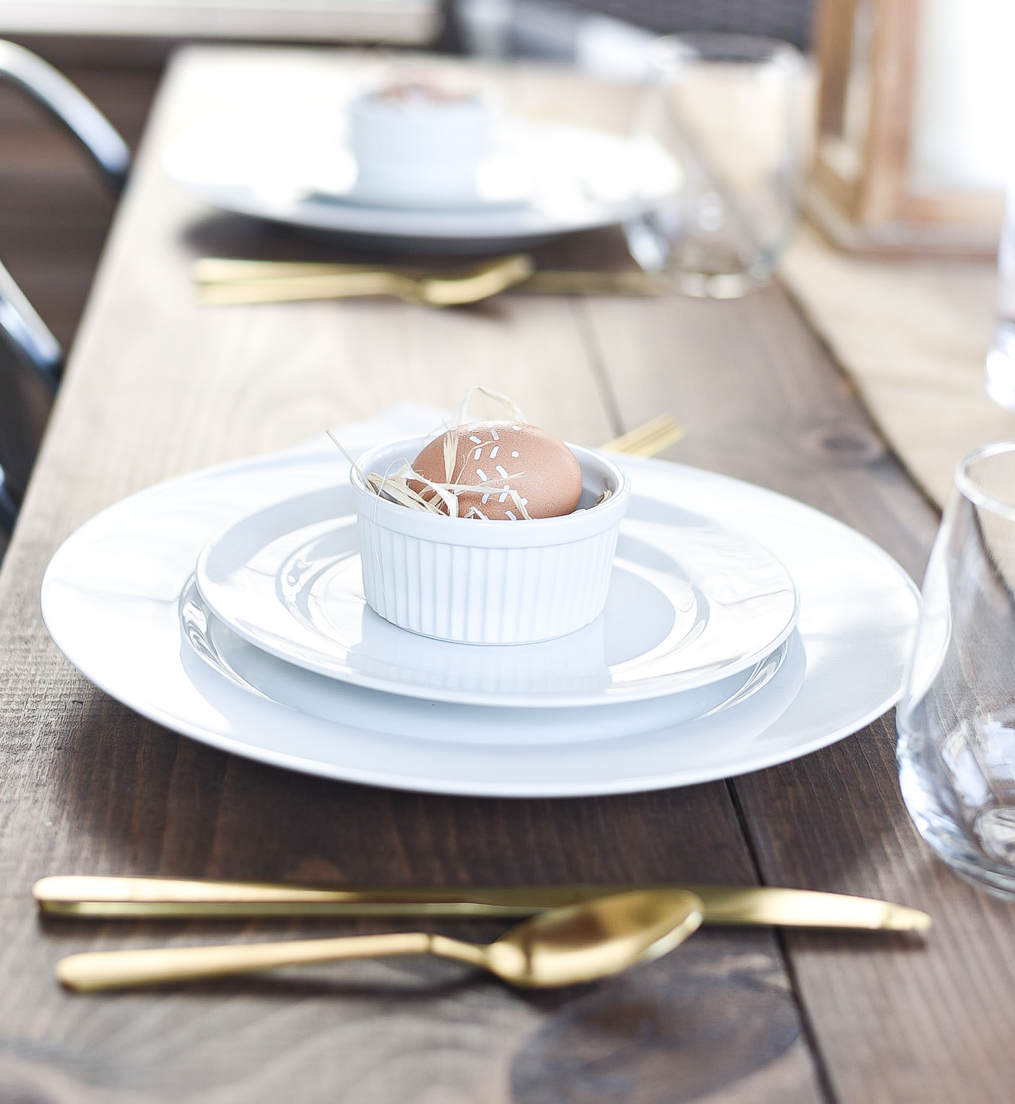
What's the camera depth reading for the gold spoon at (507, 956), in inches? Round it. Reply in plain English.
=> About 20 inches from the camera.
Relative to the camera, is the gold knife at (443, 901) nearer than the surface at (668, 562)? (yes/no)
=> Yes
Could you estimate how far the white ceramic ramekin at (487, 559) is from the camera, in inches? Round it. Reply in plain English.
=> Estimated at 24 inches.
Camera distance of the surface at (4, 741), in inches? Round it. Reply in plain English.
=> Its depth is about 24 inches.
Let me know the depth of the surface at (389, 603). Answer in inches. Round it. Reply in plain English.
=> I'd estimate 24 inches.
